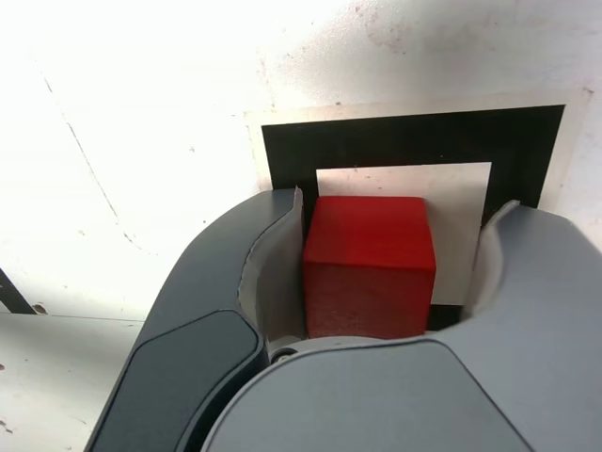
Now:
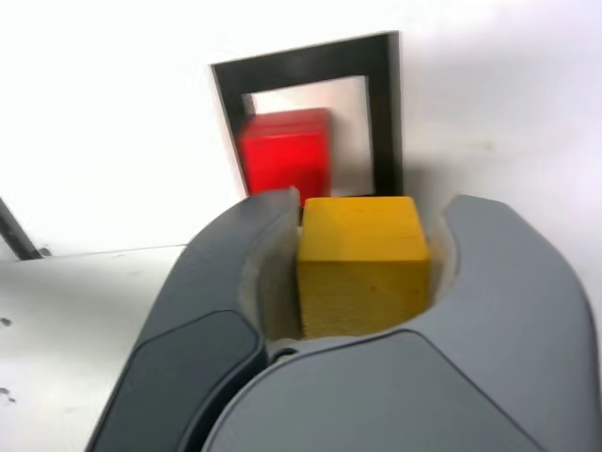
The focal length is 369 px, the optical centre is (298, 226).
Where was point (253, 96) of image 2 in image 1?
[319, 172]
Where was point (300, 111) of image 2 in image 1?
[387, 204]
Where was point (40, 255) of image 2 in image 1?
[34, 311]
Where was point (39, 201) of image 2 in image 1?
[31, 259]
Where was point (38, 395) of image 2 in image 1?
[37, 431]
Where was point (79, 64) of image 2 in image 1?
[76, 108]
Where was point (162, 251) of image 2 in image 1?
hidden
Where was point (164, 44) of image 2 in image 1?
[195, 92]
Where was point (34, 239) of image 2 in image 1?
[27, 296]
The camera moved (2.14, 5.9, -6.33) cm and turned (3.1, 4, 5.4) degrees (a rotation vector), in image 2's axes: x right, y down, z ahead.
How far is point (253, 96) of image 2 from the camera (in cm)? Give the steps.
In image 1: (319, 172)
Lens distortion: small
Corrected for the turn = (319, 172) rotated by (-3.1, -4, -5.4) degrees = (289, 192)
Parallax in y = 192 - 96 = 96 px
Pixels from centre = 192 - 226 = -34 px
Depth = (focal length * move down - pixels from centre * move ahead) / parallax = (369 * 5.9 - (-34) * (-6.33)) / 96 = (2177.1 - 215.22) / 96 = 1961.88 / 96 = 20.4 cm
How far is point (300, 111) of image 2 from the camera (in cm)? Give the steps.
In image 1: (387, 204)
Lens distortion: small
Corrected for the turn = (387, 204) rotated by (-3.1, -4, -5.4) degrees = (359, 217)
Parallax in y = 217 - 111 = 106 px
Pixels from centre = 217 - 226 = -9 px
Depth = (focal length * move down - pixels from centre * move ahead) / parallax = (369 * 5.9 - (-9) * (-6.33)) / 106 = (2177.1 - 56.97) / 106 = 2120.13 / 106 = 20.0 cm
